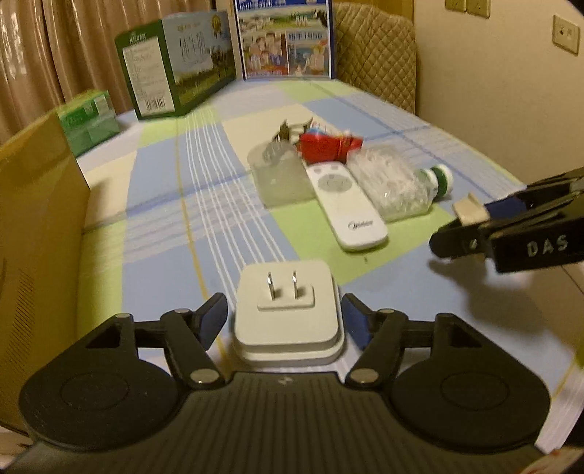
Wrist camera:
Question: For my lab report, what is the width of the square white charger in centimeters? Tell me briefly.
Answer: That'd be about 5.5cm.

Question: what's the real distance the square white charger at x=283, y=330 to the green carton pack at x=177, y=59
Report lengths in centimeters. Tell me briefly.
Answer: About 48.9cm, straight-line.

Question: Camera-to-square white charger range in centimeters? Tell me briefly.
Answer: 12.9cm.

